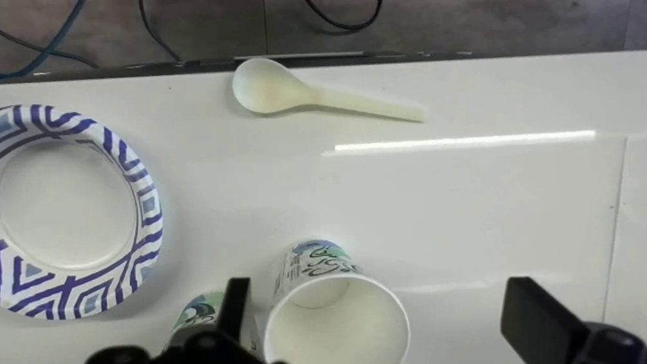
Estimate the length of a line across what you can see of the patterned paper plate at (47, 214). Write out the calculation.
Real span ≈ 14.7 cm
Opposite edges: (20, 312), (70, 113)
Span in pixels = √((70 - 20)² + (312 - 113)²) = 205 px
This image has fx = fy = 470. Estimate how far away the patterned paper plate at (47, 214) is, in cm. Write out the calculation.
Distance = focal length · real span / span in pixels = 470 · 14.7 / 205 = 33.7 cm
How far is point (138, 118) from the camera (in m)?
0.343
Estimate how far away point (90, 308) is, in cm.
34.3
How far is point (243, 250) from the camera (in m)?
0.379
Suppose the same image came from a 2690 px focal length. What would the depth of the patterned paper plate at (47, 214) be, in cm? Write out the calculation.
Distance = focal length · real span / span in pixels = 2690 · 14.7 / 205 = 192.9 cm
